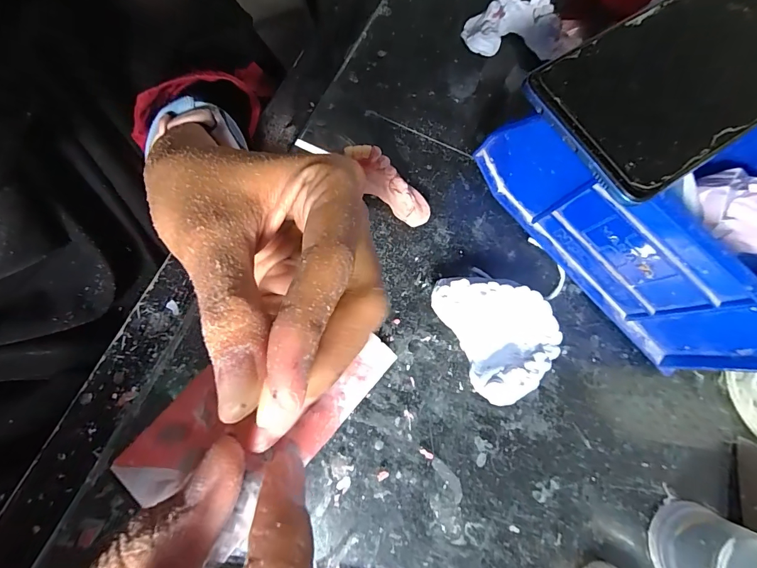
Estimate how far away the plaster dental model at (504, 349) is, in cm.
22.1
